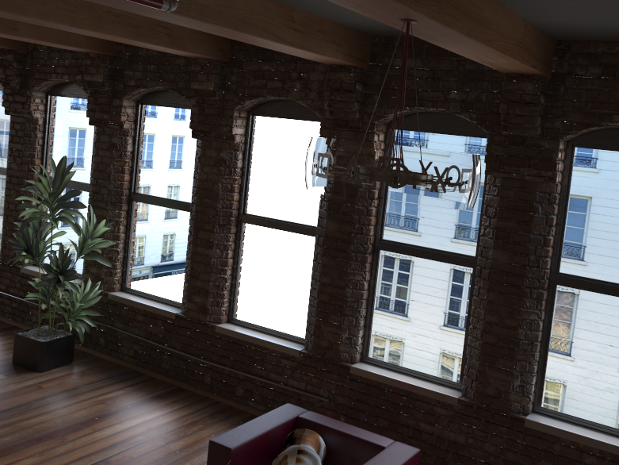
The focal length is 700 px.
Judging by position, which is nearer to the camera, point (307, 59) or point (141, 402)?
point (307, 59)

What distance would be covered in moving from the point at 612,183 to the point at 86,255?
5.33 m

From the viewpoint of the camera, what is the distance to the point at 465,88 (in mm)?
5129

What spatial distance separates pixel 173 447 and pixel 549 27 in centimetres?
418

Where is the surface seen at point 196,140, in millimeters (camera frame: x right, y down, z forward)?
(-1081, -882, 6772)

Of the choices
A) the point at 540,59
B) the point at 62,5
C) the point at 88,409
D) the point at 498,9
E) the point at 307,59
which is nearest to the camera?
the point at 498,9

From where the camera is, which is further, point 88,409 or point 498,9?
point 88,409

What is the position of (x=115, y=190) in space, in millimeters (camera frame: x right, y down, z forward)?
(-2011, -436, 7383)

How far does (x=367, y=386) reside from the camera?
229 inches

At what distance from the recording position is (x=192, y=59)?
660cm

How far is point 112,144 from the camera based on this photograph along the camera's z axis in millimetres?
7320

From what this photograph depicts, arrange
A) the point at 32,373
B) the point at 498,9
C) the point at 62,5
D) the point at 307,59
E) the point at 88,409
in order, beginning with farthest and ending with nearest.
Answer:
the point at 32,373, the point at 88,409, the point at 307,59, the point at 62,5, the point at 498,9

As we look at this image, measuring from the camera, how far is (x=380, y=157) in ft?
9.28

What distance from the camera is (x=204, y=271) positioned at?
6.73 m

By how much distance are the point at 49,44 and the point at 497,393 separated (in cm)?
500

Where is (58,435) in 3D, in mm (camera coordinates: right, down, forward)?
(-1966, 1582, 5743)

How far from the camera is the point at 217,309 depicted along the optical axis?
22.1ft

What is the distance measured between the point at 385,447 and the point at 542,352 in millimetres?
1414

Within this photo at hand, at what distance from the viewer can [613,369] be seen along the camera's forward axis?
490cm

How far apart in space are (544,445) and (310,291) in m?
2.24

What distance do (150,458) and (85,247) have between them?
2.38 metres

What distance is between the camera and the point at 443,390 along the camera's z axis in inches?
217

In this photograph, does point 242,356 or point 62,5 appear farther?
point 242,356
